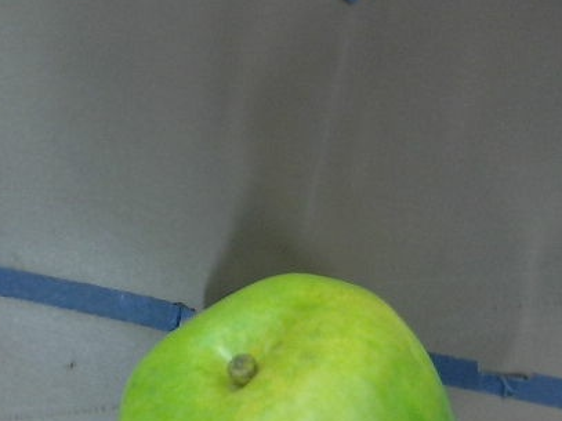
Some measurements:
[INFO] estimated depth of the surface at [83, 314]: 197 mm.
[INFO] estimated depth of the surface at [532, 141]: 180 mm.
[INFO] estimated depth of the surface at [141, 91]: 180 mm.
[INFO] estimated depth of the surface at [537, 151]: 180 mm.
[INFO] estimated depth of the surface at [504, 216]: 185 mm.
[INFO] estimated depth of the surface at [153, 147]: 183 mm.
